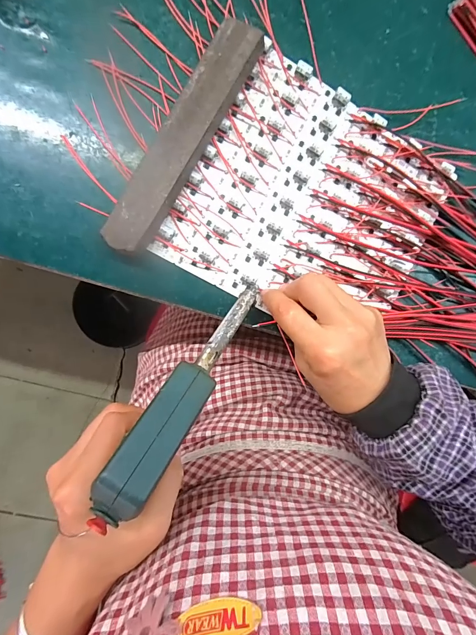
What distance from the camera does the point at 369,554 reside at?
0.617 feet

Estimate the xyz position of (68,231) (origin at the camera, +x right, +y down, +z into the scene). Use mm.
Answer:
(-138, -70, 258)

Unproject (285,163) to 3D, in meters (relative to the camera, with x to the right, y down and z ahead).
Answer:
(0.042, -0.137, 0.282)

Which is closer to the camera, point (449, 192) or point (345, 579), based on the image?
point (345, 579)

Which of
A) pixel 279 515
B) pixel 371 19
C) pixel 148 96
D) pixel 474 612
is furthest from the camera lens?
pixel 371 19

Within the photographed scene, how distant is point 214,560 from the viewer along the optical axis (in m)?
0.190

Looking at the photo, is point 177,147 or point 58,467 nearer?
point 58,467

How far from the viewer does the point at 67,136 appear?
9.96 inches

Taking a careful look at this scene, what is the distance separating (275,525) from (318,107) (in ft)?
1.111

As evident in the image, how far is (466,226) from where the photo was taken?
309 millimetres

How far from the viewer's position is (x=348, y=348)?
0.214 metres

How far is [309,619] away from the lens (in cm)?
15.7

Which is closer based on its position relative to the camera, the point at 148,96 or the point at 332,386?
the point at 332,386

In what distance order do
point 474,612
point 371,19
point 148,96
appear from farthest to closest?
point 371,19 → point 148,96 → point 474,612

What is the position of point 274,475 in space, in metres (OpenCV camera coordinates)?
(0.033, 0.144, 0.290)

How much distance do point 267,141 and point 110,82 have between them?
0.135m

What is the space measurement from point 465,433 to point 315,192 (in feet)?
0.755

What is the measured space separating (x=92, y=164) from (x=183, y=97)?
90 mm

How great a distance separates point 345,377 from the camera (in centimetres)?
22.1

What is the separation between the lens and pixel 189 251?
274 millimetres

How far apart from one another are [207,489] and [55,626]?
13.2 cm

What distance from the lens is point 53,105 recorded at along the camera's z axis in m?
0.251

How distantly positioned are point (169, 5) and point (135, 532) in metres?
0.392
